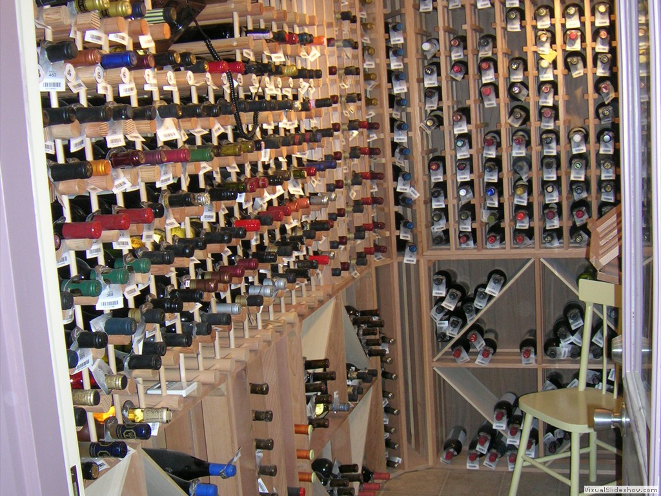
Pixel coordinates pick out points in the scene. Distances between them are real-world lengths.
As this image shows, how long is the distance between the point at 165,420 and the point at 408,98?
7.32ft

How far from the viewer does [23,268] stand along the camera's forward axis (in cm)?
72

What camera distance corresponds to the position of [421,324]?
3215mm

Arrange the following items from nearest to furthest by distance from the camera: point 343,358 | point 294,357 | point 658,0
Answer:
point 658,0 → point 294,357 → point 343,358

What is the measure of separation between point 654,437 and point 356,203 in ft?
6.80

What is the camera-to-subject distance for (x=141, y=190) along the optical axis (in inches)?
51.9

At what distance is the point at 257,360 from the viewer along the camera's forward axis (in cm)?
186

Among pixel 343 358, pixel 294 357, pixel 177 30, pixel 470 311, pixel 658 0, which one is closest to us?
pixel 658 0

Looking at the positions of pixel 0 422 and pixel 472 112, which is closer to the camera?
pixel 0 422

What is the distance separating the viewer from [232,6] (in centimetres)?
173

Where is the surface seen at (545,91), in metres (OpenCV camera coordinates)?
(0.93, -0.68, 2.88)

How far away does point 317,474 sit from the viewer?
7.84 feet

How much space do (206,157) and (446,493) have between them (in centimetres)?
213

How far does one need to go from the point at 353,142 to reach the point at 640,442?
206cm

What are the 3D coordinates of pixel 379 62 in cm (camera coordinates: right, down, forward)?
(22, -83, 297)

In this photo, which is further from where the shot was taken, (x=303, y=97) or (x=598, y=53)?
(x=598, y=53)

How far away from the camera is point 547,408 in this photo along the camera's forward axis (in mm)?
2377

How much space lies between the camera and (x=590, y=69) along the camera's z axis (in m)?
2.81

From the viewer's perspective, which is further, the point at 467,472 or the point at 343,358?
the point at 467,472

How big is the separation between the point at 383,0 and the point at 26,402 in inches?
112

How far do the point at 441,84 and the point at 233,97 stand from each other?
164cm

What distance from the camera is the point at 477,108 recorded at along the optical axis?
3.01m

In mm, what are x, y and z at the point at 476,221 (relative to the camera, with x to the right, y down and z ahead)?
(668, -122, 3055)
